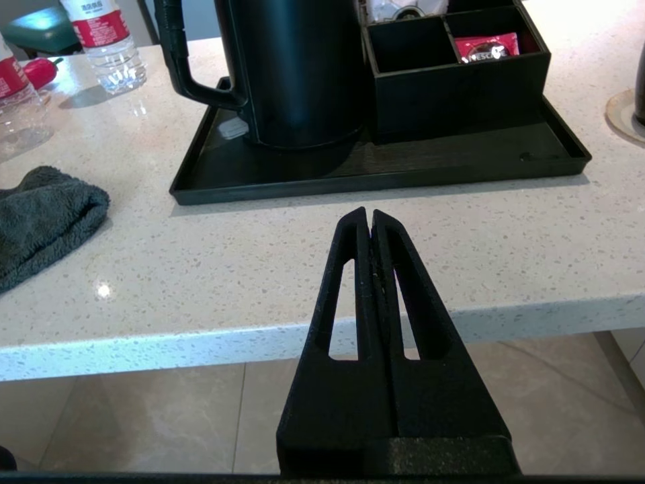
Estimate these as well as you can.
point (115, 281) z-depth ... 33.6 cm.
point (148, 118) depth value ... 53.8 cm.
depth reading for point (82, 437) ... 121.1 cm.
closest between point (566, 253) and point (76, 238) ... Point (566, 253).
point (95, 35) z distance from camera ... 56.2 cm.
